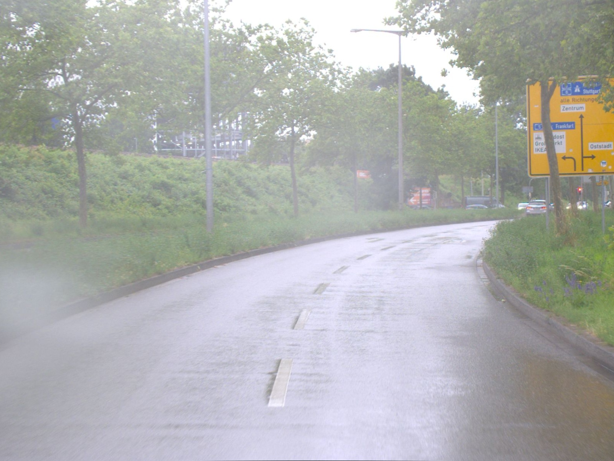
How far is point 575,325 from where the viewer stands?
15.0 metres

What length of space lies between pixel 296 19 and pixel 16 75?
31.8 meters

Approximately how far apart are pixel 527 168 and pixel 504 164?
0.77m

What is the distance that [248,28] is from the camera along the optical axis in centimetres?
6512

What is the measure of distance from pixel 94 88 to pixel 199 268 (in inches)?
871

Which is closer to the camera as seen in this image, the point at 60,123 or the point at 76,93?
the point at 76,93

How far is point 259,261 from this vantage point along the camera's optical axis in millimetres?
31089

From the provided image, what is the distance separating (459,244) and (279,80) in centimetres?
2711

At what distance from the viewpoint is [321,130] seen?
77.6 metres

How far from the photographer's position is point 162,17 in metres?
47.7

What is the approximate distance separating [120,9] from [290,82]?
15.8 meters

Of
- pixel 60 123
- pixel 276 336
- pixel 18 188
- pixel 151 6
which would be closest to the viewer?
pixel 276 336

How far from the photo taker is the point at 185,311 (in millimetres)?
17835

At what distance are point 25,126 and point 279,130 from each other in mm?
26706

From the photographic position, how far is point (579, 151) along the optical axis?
136 ft

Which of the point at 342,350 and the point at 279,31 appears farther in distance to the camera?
the point at 279,31

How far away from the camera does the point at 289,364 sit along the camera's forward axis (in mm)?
12137

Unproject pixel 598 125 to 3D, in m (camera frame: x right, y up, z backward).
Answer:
(9.12, 3.28, -41.18)

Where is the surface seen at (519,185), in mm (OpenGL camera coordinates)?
(6743, 1410, -41812)

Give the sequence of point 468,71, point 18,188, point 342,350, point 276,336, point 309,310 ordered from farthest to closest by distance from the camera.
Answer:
point 18,188
point 468,71
point 309,310
point 276,336
point 342,350

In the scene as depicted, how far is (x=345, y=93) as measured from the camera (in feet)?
262

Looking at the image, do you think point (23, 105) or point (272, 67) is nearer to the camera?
point (23, 105)

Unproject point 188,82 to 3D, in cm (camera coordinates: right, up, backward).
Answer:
(-471, 587, -5245)
